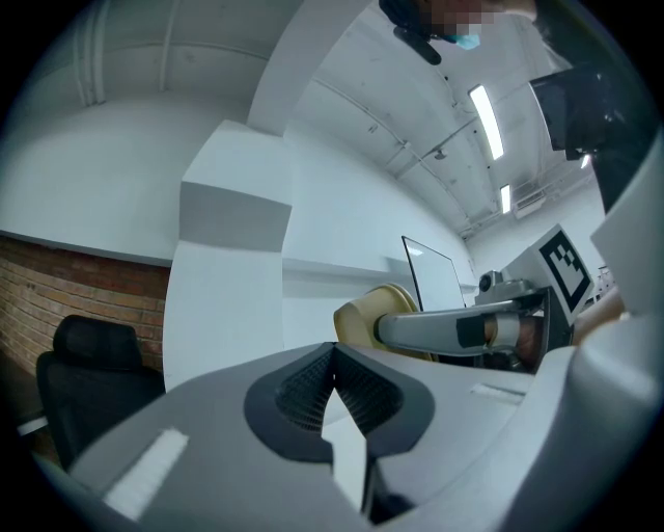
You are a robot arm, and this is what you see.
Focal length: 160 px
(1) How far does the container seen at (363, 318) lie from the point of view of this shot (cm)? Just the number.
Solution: 13.1
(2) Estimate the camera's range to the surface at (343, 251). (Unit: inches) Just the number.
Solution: 35.2
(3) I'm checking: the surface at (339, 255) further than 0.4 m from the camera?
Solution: yep
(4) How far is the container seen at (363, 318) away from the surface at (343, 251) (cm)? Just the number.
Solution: 77.5
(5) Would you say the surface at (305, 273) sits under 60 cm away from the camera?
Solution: nope
